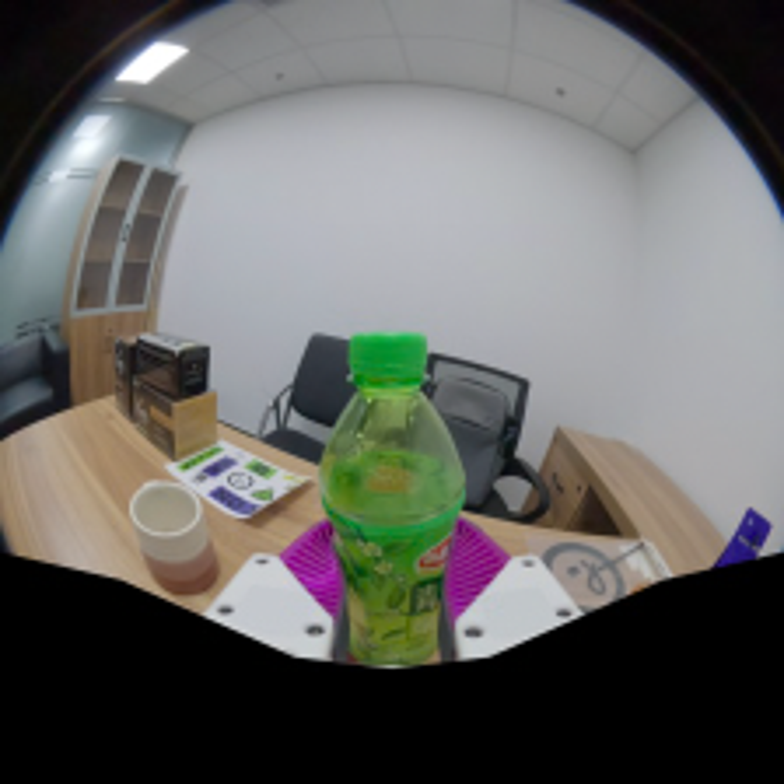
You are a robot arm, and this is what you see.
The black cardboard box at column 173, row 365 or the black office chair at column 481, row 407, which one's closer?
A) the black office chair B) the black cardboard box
B
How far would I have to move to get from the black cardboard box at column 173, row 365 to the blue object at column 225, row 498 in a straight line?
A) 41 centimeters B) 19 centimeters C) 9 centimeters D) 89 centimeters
B
